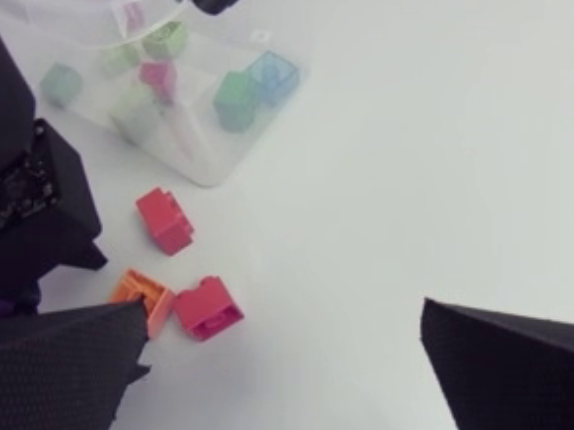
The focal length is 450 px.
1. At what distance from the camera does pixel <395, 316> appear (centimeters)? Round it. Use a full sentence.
The distance from the camera to pixel <395, 316> is 26 cm.
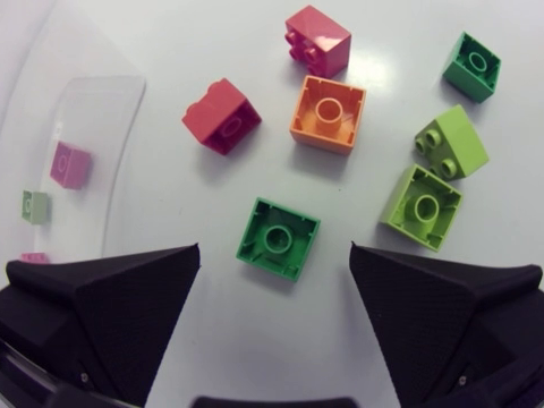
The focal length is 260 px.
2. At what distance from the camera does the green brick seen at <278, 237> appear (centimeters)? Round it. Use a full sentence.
The distance from the camera to the green brick seen at <278, 237> is 13 cm.
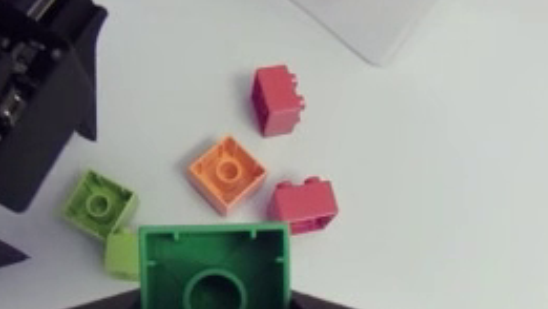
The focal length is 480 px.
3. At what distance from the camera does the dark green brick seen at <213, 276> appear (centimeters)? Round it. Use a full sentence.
The distance from the camera to the dark green brick seen at <213, 276> is 10 cm.
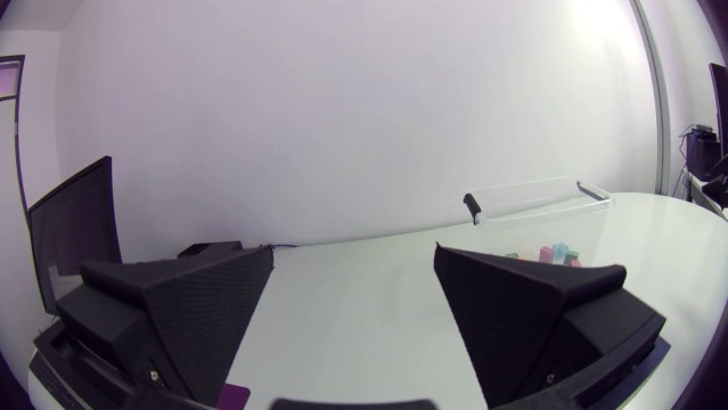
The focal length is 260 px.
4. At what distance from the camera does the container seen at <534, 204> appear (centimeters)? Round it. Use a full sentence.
The distance from the camera to the container seen at <534, 204> is 49 cm.
